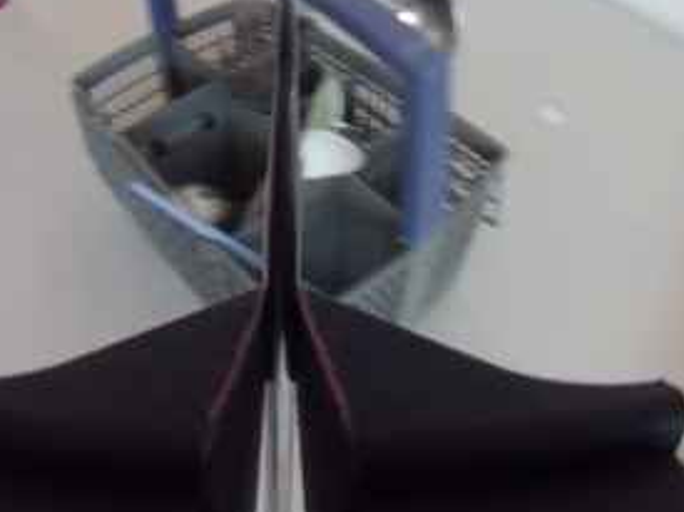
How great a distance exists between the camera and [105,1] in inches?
22.62

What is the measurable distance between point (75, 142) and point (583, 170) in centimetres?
43.1

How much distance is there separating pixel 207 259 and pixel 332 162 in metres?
0.076

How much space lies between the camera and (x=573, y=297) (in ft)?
1.216

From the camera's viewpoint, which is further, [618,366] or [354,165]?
[618,366]

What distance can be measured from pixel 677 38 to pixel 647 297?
0.396 metres

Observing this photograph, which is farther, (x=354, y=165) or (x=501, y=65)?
(x=501, y=65)

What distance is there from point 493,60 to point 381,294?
0.359 metres

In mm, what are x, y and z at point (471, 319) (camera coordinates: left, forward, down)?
(-84, 361, 43)

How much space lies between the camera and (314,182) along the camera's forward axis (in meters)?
0.275

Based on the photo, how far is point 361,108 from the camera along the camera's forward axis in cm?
32.8

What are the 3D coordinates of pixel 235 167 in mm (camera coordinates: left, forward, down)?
(70, 361, -57)

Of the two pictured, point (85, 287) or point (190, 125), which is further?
point (85, 287)

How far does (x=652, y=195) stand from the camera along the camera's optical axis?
42.5 centimetres

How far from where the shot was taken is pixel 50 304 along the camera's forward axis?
35.2 centimetres

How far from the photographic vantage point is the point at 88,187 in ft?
1.347

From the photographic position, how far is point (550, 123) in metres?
0.470

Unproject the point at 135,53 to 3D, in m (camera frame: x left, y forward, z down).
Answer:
(0.133, 0.331, -0.129)

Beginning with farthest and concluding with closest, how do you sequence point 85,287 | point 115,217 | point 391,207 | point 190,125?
point 115,217 > point 85,287 > point 190,125 > point 391,207

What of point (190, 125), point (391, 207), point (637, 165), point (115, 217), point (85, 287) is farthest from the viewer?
point (637, 165)

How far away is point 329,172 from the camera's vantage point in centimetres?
26.8

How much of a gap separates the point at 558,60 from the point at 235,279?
17.15 inches

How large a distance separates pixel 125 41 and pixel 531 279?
45.2 centimetres
